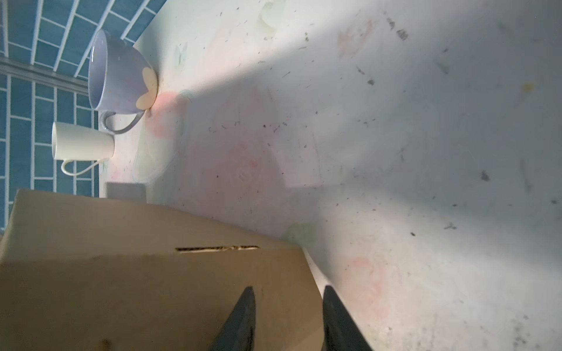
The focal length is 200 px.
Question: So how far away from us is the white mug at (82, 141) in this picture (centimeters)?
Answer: 47.0 cm

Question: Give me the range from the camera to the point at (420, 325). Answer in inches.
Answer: 5.1 in

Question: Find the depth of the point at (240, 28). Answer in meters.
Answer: 0.237 m

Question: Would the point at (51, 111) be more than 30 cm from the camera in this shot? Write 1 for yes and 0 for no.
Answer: 1

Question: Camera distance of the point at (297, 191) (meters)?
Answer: 0.187 m

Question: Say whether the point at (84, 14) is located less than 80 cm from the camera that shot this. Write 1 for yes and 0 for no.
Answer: 1

